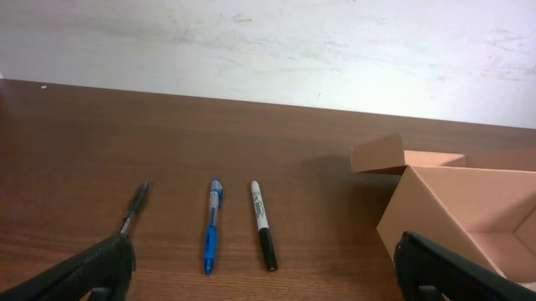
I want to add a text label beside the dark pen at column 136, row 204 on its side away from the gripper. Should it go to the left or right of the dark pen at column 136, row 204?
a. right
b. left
b.
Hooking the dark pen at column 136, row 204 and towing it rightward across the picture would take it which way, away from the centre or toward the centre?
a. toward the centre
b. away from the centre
a.
